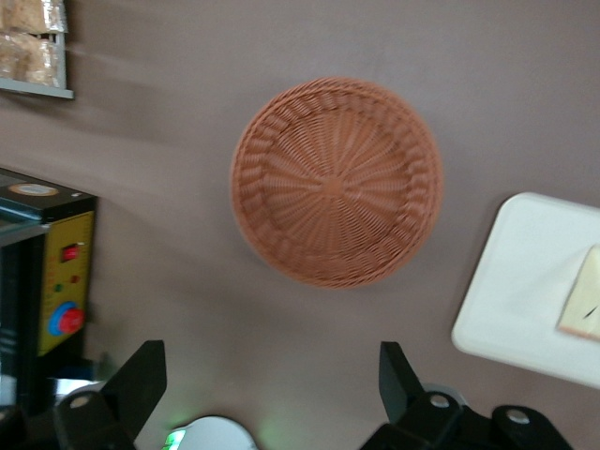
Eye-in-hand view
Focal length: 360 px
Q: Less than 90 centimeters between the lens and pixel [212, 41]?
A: Yes.
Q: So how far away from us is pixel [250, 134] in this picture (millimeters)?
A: About 502 millimeters.
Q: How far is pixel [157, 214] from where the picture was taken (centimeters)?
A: About 61.0 centimeters.
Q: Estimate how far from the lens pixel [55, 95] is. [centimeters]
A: About 54.3 centimeters.
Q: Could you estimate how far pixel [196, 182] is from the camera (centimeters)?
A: About 58.7 centimeters.
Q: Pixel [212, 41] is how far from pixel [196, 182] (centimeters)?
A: About 21.1 centimeters.
